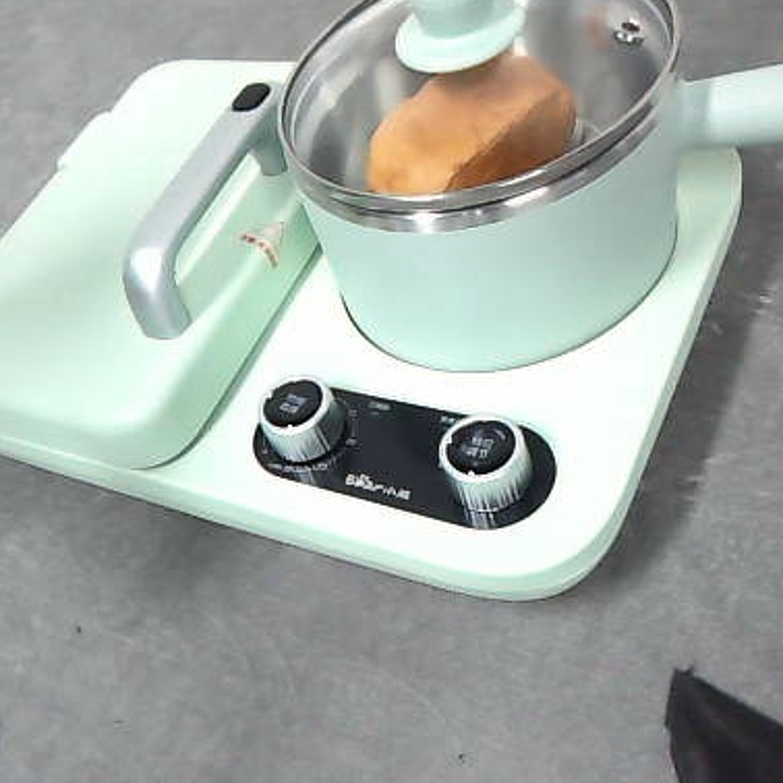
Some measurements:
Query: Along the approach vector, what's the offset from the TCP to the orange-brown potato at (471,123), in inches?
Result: 11.1 inches ahead.
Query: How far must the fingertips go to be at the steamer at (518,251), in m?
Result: Close to 0.257 meters.
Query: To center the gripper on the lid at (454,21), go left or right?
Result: right
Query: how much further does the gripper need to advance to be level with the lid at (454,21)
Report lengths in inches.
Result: Around 10.8 inches forward.
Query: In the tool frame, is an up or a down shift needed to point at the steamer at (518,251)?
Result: It's up.
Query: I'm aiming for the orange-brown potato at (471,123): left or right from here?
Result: The orange-brown potato at (471,123)? right.
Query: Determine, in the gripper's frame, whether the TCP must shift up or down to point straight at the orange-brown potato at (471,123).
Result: It's up in the gripper's frame.
